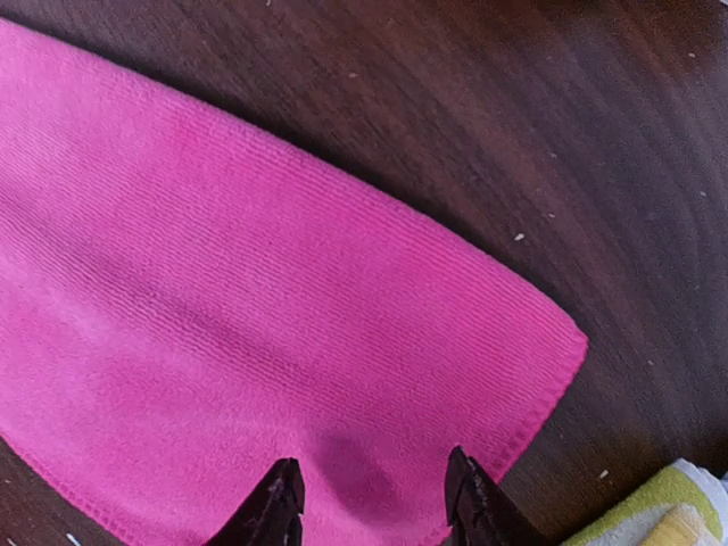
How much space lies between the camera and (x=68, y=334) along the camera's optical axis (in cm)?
9.4

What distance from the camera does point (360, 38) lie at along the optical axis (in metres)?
0.097

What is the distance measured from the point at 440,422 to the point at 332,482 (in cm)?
3.7

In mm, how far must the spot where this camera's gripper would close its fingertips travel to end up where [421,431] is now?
19

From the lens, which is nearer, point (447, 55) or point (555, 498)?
point (447, 55)

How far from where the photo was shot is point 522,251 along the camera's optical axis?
0.107 meters

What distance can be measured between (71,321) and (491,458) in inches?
5.37

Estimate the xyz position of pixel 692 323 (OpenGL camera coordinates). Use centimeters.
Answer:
(13.0, -2.1, -11.6)

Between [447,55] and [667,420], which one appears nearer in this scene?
[447,55]

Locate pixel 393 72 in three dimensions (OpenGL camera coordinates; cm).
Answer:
(0.7, 5.6, -9.9)

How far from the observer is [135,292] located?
94mm

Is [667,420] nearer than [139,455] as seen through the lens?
No

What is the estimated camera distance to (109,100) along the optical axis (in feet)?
0.290

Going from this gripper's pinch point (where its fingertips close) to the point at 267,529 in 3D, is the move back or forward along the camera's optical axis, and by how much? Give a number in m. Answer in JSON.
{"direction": "back", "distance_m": 0.028}

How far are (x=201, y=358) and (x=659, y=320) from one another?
15.4cm

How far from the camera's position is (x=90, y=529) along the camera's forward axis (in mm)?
109

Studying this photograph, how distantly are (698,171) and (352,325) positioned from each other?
145mm

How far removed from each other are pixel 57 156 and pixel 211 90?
0.054 metres

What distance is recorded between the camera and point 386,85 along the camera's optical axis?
9.9 cm

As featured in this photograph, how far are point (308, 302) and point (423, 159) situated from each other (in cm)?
4.9

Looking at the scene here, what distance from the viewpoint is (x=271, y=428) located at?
101 millimetres

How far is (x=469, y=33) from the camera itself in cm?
9.9

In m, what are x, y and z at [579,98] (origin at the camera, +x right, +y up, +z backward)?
(0.068, 0.056, -0.103)

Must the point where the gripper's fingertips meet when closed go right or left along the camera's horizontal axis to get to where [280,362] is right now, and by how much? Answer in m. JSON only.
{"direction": "left", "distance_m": 0.025}

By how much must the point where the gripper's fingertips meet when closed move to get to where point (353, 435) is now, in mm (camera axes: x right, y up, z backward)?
(-6, 8, -10)
